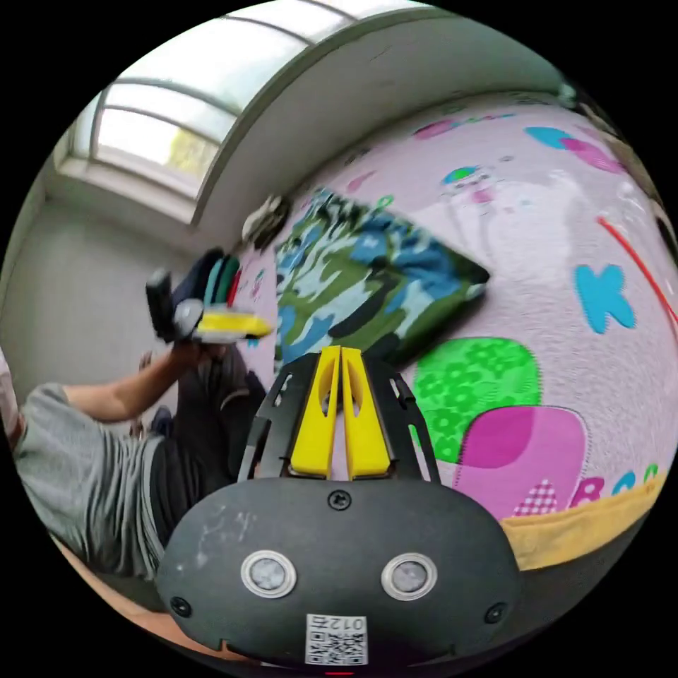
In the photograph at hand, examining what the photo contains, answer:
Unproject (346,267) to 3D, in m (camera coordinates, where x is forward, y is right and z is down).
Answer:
(0.330, 0.010, -0.135)

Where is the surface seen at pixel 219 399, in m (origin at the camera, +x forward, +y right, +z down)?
(0.387, -0.274, 0.123)

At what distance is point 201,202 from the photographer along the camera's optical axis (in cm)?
93.6

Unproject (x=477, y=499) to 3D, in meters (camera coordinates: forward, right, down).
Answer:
(0.131, 0.137, 0.155)

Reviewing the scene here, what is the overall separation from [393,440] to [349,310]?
241 mm

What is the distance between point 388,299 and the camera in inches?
9.86

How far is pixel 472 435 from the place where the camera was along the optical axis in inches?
6.31

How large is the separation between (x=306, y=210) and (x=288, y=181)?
46.5 cm

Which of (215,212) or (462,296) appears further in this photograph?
(215,212)

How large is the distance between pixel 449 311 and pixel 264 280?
2.150 feet

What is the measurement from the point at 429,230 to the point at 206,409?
585 millimetres

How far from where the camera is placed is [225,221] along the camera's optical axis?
1.14 metres

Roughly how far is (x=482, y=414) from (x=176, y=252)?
253.7cm

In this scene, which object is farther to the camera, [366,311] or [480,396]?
[366,311]

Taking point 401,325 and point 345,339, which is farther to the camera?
point 345,339

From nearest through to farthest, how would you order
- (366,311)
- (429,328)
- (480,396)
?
(480,396) < (429,328) < (366,311)

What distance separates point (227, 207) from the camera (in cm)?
101.4

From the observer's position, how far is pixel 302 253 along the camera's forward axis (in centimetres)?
43.9

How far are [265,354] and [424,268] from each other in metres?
0.42

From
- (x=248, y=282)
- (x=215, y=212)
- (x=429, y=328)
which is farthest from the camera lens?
(x=215, y=212)

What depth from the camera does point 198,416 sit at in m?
0.39

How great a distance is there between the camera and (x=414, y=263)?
0.23 metres

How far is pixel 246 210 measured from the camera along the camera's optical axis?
1059 mm
